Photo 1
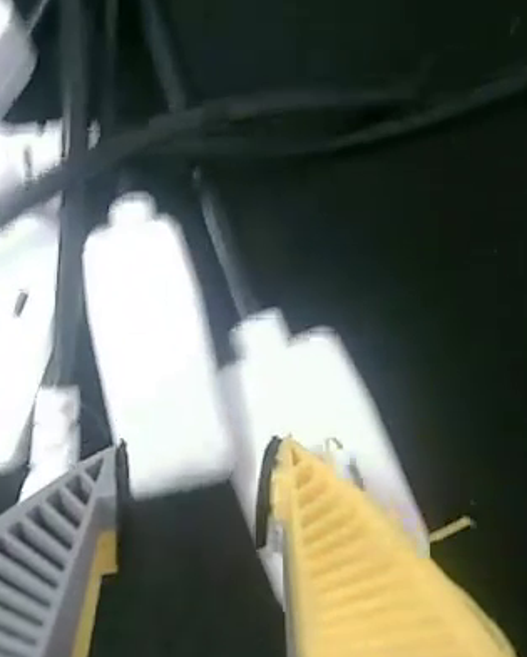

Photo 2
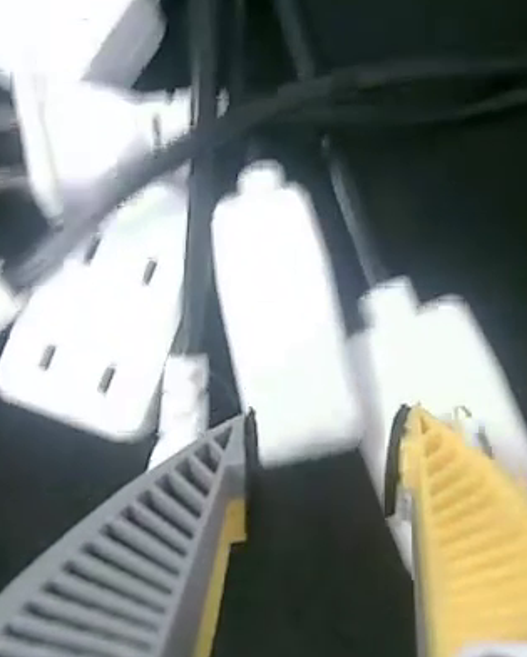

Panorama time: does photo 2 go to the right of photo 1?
no
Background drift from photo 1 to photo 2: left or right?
right
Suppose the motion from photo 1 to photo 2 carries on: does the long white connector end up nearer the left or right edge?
right
